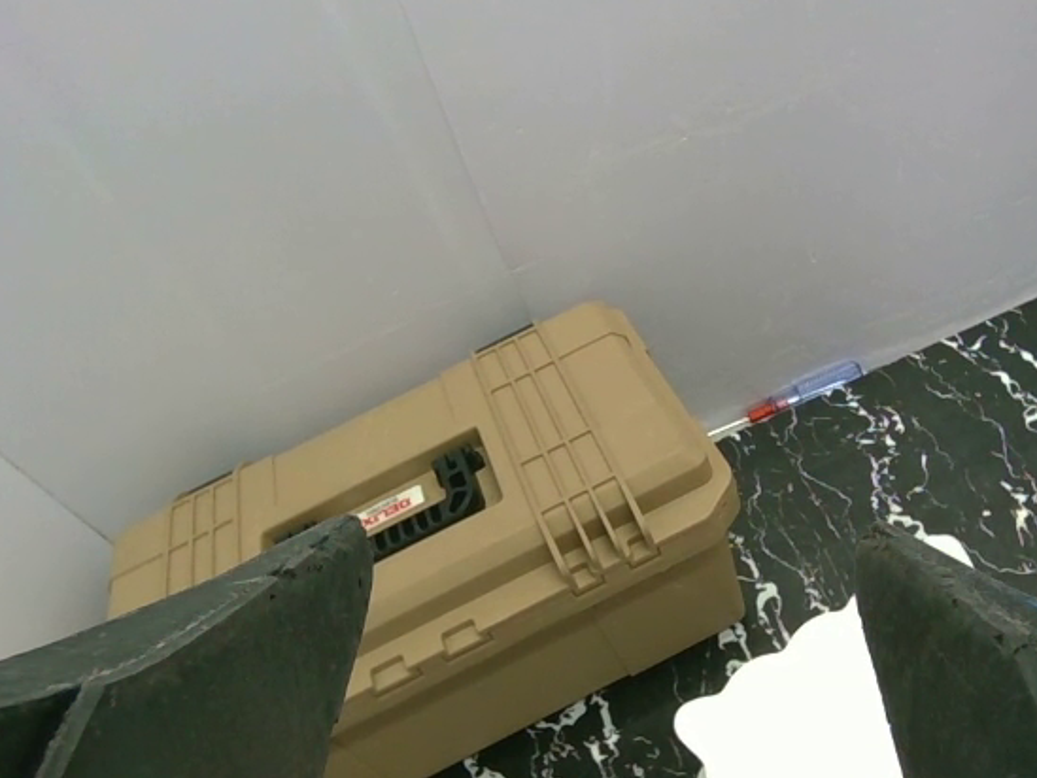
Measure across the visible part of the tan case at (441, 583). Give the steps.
Actual size ≈ 26.7 cm
Endpoints: (356, 417), (516, 730)
Size in pixels = √((516 - 356)² + (730 - 417)²) = 352 px
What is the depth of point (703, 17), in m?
0.589
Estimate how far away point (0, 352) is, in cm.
57.6
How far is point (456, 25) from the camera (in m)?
0.549
